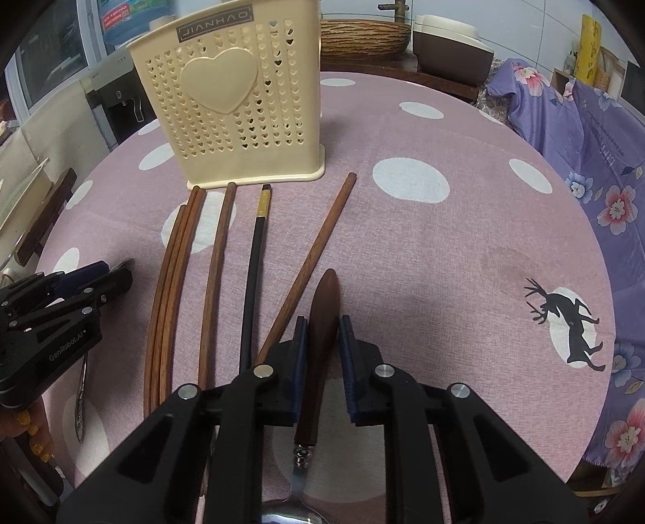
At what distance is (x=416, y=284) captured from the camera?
0.142 m

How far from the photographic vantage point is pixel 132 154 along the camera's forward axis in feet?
0.951

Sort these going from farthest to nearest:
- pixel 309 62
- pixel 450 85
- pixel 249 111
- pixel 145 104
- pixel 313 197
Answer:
pixel 145 104, pixel 450 85, pixel 313 197, pixel 249 111, pixel 309 62

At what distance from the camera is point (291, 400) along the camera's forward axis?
66 mm

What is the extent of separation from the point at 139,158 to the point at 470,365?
0.444 meters

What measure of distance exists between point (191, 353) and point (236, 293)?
0.047 m

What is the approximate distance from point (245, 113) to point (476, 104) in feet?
2.219

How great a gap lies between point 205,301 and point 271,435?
0.085 meters

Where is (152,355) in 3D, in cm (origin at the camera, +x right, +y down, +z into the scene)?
(-10.3, 5.7, 11.7)

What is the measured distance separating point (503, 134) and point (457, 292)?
0.334m

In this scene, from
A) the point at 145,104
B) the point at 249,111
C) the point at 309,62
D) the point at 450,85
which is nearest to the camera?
the point at 309,62

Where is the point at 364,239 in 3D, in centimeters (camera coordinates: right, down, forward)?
(2.8, -1.5, 16.4)

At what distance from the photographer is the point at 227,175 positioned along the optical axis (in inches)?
7.81

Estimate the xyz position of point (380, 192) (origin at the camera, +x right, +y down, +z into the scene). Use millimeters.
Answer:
(47, -55, 191)

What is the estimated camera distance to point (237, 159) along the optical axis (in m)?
0.185

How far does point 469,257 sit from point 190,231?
0.207 metres

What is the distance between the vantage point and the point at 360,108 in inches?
11.89

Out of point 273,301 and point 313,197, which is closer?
point 273,301

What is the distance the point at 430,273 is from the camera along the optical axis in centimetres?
14.7

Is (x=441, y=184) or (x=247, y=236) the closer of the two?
(x=247, y=236)

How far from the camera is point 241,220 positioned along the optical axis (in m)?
0.179

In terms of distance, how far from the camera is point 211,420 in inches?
2.38
